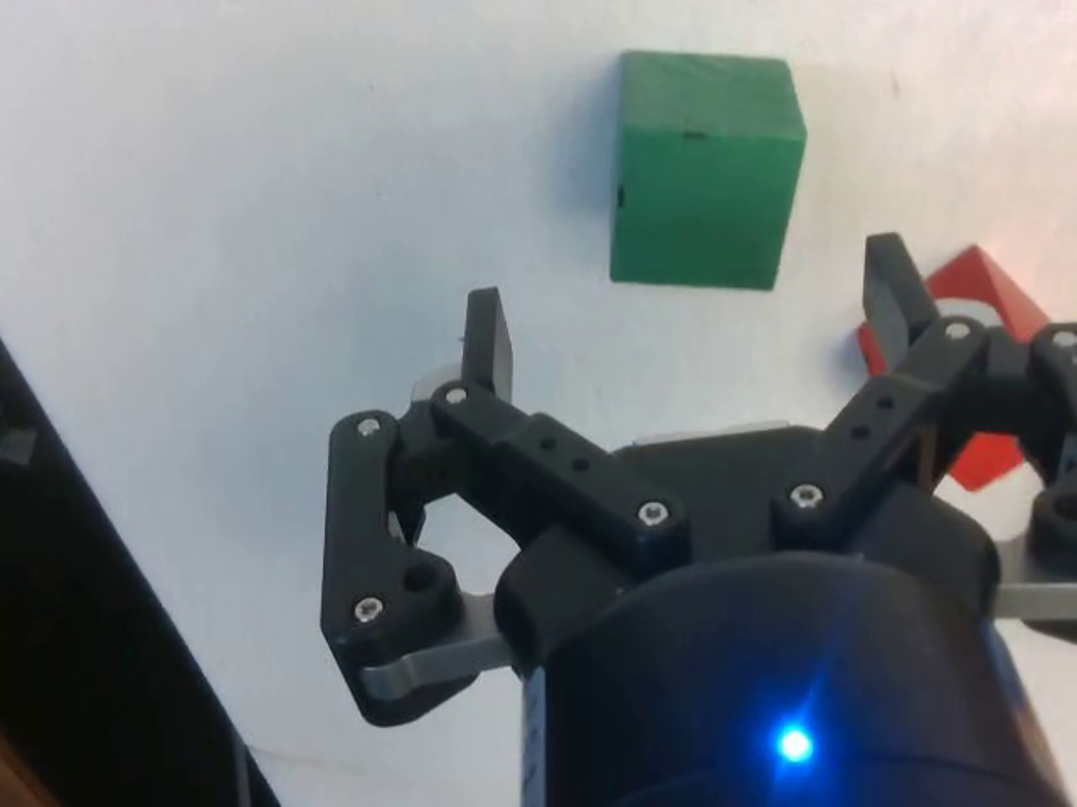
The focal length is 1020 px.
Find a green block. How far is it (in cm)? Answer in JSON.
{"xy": [704, 170], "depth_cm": 27.6}
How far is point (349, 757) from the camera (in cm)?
59.1
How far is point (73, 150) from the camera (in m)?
0.34
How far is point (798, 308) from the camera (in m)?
0.36
